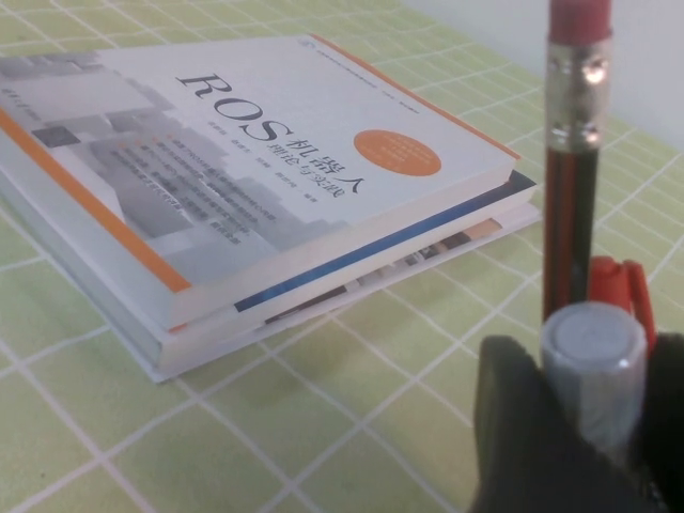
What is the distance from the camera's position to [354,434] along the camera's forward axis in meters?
0.24

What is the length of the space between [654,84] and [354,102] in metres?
0.39

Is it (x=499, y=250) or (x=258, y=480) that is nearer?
(x=258, y=480)

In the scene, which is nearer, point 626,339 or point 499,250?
point 626,339

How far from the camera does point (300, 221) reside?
28.5 cm

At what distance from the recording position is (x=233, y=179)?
11.71 inches

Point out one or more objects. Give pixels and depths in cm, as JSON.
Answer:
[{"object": "pencil", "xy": [574, 160], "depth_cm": 9.1}, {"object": "grey-capped pen", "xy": [595, 358], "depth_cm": 9.2}]

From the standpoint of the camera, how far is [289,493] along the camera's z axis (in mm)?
218

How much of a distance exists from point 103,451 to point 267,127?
195 mm

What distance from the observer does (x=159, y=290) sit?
231mm

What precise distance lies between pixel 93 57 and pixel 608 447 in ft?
1.12

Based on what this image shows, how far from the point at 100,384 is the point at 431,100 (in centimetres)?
40.7

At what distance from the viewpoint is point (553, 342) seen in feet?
0.31

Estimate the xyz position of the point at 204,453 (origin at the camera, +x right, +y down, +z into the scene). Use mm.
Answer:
(-44, 65, 221)

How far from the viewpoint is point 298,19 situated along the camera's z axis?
62.9 cm

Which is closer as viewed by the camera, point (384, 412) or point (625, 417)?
point (625, 417)

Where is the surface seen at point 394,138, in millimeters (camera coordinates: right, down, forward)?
(36, -74, 382)

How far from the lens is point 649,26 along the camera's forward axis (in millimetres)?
630
